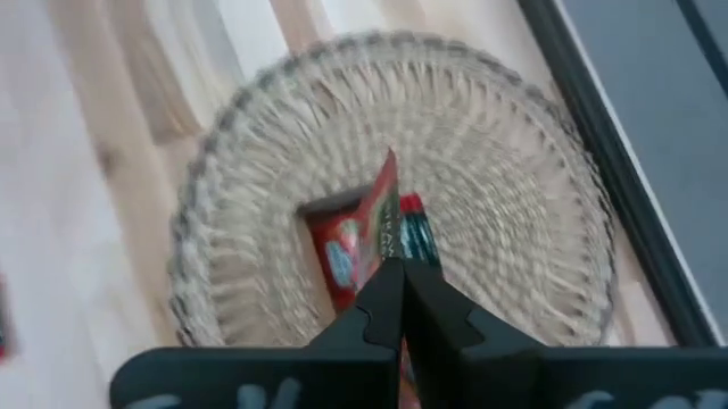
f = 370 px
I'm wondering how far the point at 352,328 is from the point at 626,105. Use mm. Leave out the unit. 384
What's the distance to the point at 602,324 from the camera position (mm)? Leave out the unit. 314
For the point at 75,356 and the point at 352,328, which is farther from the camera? point at 75,356
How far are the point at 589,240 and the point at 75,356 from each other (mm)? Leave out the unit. 423
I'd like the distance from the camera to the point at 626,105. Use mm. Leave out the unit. 338
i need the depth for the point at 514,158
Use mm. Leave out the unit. 327
